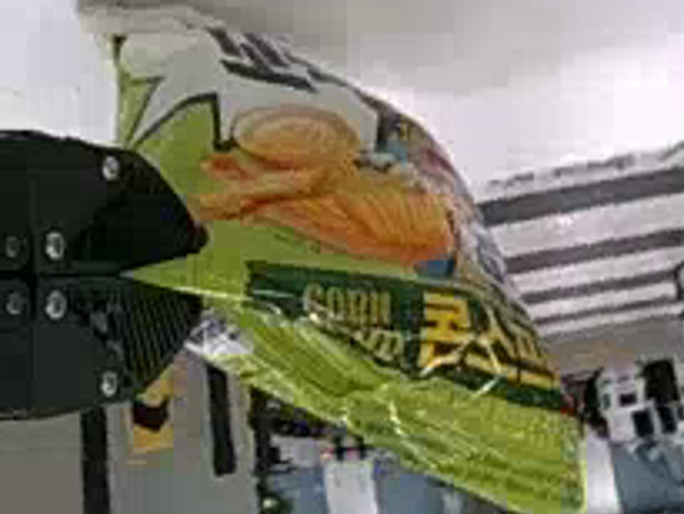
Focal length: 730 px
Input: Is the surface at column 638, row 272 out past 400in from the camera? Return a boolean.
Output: false
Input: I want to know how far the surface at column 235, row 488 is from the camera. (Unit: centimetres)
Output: Roughly 278.7cm.
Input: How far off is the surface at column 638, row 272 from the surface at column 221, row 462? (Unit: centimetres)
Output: Best guess: 294.9cm.
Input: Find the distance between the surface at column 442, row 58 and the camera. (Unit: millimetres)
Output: 376mm or so.
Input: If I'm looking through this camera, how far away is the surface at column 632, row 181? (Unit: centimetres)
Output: Roughly 270.6cm.
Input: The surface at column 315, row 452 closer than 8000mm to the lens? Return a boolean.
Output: false
